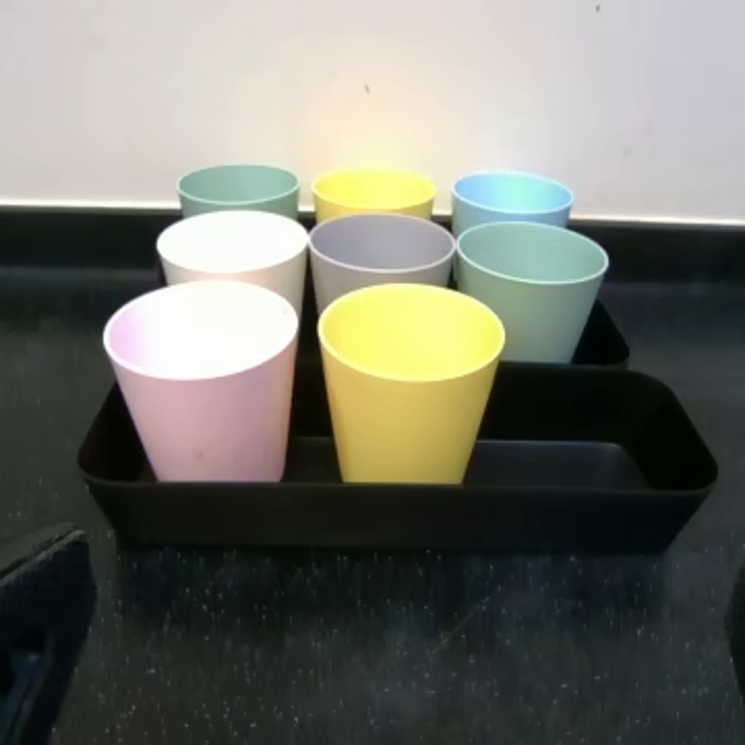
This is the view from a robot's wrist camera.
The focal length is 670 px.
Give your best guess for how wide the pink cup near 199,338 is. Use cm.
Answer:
6.3
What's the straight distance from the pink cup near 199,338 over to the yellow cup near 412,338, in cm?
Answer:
9.4
